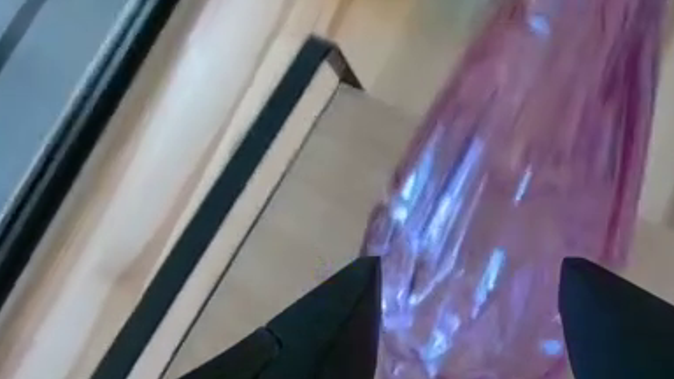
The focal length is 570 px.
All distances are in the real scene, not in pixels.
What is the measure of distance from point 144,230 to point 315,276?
0.243m

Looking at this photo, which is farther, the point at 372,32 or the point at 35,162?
the point at 35,162

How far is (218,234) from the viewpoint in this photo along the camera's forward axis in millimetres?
199

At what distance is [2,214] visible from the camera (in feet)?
1.465

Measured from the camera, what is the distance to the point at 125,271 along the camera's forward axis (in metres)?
0.416

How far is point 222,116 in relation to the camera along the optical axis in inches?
16.92

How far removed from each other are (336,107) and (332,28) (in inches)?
8.31

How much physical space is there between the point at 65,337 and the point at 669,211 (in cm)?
39.9

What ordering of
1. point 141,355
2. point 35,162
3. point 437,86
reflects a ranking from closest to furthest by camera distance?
point 141,355 → point 437,86 → point 35,162

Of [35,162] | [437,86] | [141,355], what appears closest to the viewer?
[141,355]

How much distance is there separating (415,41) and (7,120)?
1.636m

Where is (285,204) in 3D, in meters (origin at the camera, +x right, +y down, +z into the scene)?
(-0.019, 0.006, 0.224)

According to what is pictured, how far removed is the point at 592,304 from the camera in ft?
0.279

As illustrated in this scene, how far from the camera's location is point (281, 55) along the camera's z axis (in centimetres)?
42.9

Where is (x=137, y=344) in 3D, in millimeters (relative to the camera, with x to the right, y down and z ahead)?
(-63, 50, 195)

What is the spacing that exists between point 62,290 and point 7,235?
5.5 centimetres

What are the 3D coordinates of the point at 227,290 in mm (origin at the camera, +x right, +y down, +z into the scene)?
(-40, 37, 221)

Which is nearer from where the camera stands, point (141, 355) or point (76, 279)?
point (141, 355)

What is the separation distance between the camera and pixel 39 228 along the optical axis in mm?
444

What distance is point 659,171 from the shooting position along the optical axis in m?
0.317

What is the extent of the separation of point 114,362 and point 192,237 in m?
0.045

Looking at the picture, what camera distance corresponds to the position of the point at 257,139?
19.8 cm

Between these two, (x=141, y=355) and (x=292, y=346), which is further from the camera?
(x=141, y=355)
